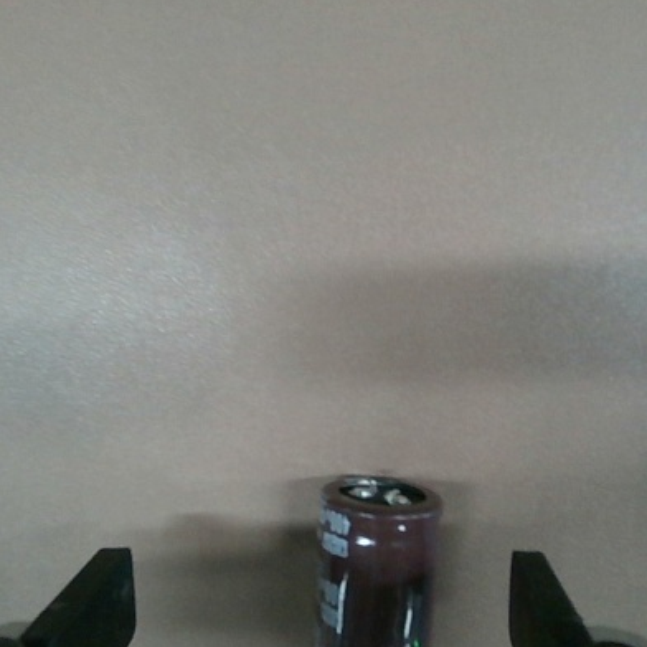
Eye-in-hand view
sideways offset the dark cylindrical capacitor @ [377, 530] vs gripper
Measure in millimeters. right by 14
